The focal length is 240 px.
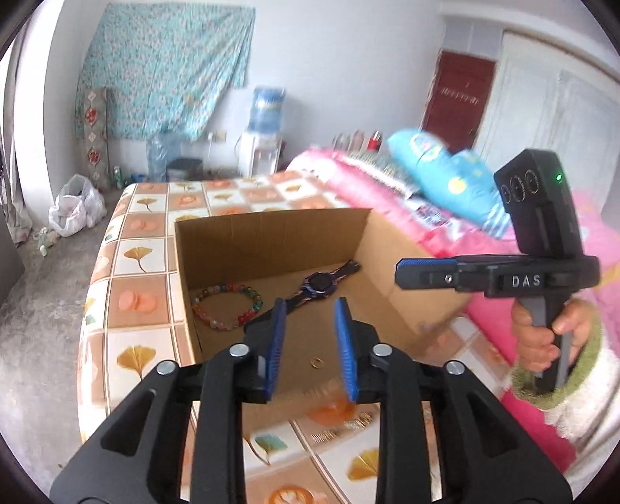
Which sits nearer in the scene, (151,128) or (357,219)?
(357,219)

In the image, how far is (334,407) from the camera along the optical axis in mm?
226

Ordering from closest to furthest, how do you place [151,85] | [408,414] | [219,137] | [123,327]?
1. [408,414]
2. [123,327]
3. [151,85]
4. [219,137]

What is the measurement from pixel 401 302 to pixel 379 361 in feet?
0.99

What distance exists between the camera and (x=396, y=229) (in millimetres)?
344

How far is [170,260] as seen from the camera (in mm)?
348

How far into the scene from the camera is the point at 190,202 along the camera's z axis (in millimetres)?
510

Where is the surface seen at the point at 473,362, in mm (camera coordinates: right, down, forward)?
(256, 175, 288)

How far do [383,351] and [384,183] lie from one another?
709mm

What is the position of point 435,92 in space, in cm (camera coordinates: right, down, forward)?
(161.4, -203.5, 230.6)

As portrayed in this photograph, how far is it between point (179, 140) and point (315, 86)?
1255 mm

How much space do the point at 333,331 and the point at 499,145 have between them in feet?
9.47

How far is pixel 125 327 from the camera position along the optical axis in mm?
229

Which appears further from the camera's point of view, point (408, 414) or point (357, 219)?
point (357, 219)

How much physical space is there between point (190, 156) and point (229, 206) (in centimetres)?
154.1

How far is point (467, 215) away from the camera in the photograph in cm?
64.3

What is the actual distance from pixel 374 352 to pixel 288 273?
0.31 m

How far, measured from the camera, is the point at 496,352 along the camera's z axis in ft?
0.99

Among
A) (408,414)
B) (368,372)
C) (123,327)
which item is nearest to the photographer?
(408,414)

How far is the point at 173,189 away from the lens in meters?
0.54

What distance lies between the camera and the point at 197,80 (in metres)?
1.33

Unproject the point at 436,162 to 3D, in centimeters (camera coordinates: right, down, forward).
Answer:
(42.3, -29.7, 69.1)

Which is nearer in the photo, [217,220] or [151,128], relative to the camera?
[217,220]
